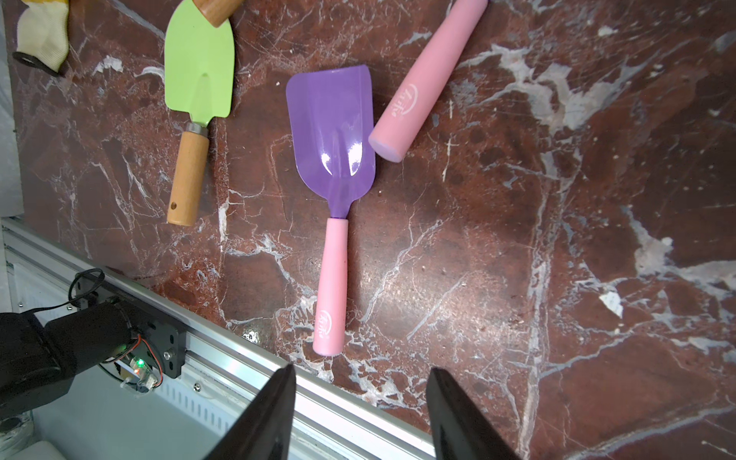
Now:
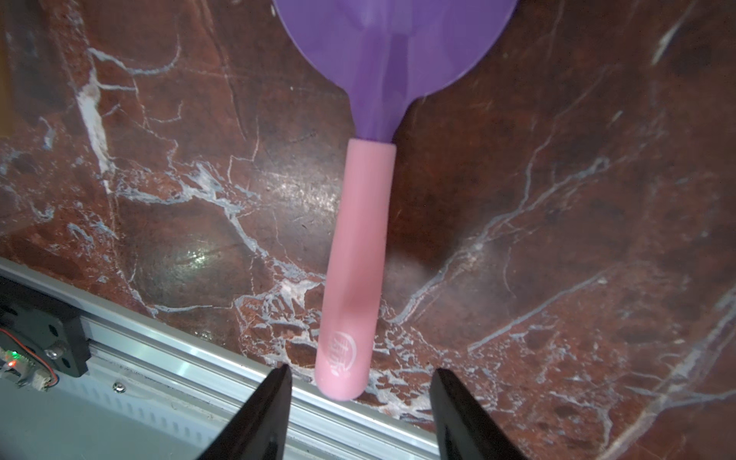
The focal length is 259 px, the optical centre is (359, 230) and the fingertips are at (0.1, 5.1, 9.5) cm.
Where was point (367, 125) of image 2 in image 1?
[334, 211]
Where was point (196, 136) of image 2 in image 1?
[265, 221]
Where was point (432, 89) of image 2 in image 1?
[361, 195]
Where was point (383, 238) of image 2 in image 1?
[344, 261]
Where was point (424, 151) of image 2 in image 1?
[363, 222]
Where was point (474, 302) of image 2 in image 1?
[402, 302]
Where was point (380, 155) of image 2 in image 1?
[341, 224]
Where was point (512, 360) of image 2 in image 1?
[434, 344]
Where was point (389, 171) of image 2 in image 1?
[345, 231]
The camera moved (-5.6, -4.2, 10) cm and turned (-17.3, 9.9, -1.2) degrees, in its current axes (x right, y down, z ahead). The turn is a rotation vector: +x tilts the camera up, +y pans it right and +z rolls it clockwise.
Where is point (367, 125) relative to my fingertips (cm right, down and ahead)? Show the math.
Match in image 1: (334, 211)
Lens distortion: small
Corrected for the turn = (334, 211) rotated by (17.3, -9.9, 1.2) degrees = (285, 125)
Parallax in x = 285 - 367 = -82 px
Pixels from centre = 285 - 359 = -74 px
Depth = (focal length * move right - pixels from centre * move ahead) / parallax = (259 * (-5.6) - (-74) * 10) / (-82) = (-1450.4 - (-740)) / (-82) = -710.4 / (-82) = 8.7 cm
Right of the camera ~ 0.3 cm
Down from the camera ~ -3.3 cm
Offset = (right, down, depth) - fingertips = (0.3, -3.3, 8.7) - (0.1, 5.1, 9.5) = (0.2, -8.4, -0.8) cm
Between the fingers? no
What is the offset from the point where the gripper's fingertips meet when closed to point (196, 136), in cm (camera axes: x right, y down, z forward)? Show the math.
Match in image 1: (265, 221)
Lens distortion: small
Corrected for the turn = (265, 221) rotated by (17.3, -9.9, 1.2) degrees = (203, 132)
Parallax in x = 203 - 196 = 7 px, too small to triangulate
Depth by eye ~ 11.3 cm
Right of the camera ~ -7.1 cm
Down from the camera ~ -3.9 cm
Offset = (right, down, depth) - fingertips = (-7.1, -3.9, 11.3) - (0.1, 5.1, 9.5) = (-7.2, -9.0, 1.8) cm
Between the fingers? no
